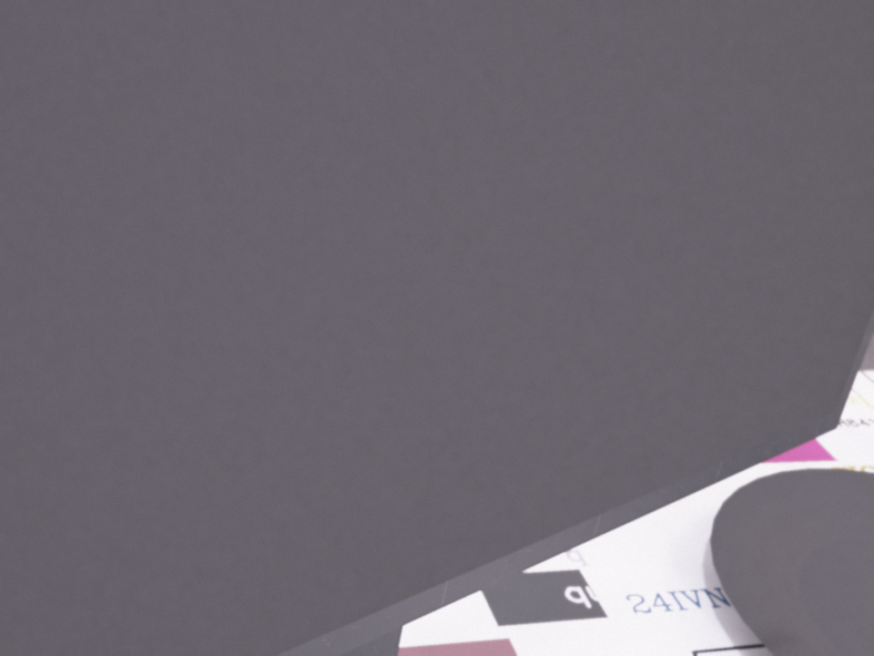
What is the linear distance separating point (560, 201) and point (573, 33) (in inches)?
1.70

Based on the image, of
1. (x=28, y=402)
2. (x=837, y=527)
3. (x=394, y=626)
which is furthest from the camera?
(x=837, y=527)

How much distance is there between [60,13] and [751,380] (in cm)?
28.6

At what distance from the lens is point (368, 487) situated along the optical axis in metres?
0.29

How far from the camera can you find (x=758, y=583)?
1.975 feet

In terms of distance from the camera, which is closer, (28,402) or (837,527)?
(28,402)

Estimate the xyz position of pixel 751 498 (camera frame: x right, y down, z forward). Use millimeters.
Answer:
(182, 99, 667)

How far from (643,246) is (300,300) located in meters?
0.12

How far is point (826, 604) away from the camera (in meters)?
0.61

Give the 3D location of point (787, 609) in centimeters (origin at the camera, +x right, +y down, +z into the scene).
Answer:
(18.0, 14.5, 59.1)

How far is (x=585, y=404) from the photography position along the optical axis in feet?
1.11

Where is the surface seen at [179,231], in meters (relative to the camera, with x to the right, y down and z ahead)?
(-0.048, -0.018, 0.215)

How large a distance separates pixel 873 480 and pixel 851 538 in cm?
5.5

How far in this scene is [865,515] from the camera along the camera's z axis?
685 mm

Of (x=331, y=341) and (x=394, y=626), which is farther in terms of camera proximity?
(x=394, y=626)

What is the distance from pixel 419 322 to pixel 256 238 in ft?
0.18

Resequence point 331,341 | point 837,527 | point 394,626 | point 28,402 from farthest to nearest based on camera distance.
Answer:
point 837,527 → point 394,626 → point 331,341 → point 28,402

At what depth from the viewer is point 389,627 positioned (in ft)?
1.06

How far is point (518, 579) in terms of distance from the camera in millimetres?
591

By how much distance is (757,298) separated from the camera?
0.38m

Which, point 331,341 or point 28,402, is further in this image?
point 331,341

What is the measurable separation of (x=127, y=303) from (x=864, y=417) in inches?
27.80

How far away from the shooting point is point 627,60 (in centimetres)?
28.0
